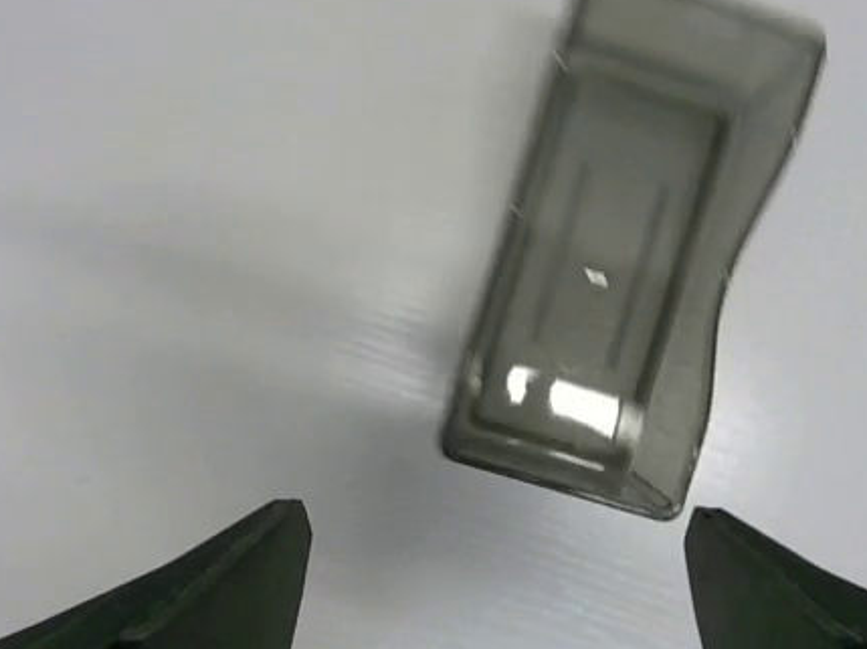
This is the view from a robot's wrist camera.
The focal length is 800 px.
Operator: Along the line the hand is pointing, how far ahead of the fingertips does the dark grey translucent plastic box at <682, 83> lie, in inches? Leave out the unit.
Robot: 8.1
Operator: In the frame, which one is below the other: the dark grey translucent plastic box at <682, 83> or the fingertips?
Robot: the fingertips
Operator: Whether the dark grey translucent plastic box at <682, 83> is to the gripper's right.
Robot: yep
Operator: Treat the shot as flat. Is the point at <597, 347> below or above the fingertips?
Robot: above
